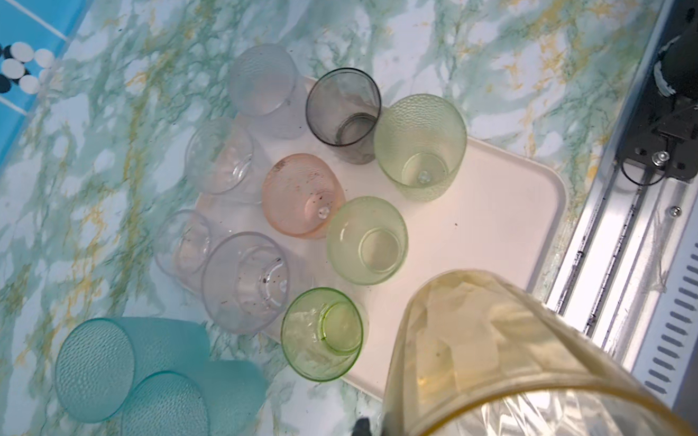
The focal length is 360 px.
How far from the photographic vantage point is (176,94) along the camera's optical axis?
1.614ft

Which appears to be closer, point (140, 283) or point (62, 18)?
point (140, 283)

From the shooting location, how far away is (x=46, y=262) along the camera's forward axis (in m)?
0.49

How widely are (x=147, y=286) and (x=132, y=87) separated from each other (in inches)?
9.96

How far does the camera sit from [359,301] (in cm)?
37.6

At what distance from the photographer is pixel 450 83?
399 mm

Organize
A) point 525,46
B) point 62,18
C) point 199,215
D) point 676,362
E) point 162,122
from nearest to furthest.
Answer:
1. point 676,362
2. point 525,46
3. point 199,215
4. point 162,122
5. point 62,18

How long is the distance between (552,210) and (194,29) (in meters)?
0.50

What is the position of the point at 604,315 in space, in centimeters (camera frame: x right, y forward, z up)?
(24.6, 31.6, -8.8)

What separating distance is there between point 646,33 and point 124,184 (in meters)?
0.63

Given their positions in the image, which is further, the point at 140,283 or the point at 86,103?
the point at 86,103

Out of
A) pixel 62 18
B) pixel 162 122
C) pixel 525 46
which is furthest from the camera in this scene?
pixel 62 18

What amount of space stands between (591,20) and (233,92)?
0.39 m

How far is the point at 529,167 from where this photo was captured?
355 mm

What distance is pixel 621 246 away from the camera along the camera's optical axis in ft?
1.06

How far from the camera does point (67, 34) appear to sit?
1.928ft

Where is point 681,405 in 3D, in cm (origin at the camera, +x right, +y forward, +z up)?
(29.8, 28.6, -15.7)

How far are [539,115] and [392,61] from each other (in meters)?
0.18

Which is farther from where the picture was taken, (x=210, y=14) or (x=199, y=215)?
(x=210, y=14)

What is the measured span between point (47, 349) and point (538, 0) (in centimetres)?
70.1

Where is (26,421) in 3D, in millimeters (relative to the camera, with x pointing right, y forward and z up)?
(-385, 457, -231)

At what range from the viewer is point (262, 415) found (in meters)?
0.39

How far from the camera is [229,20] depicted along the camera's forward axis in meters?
0.49
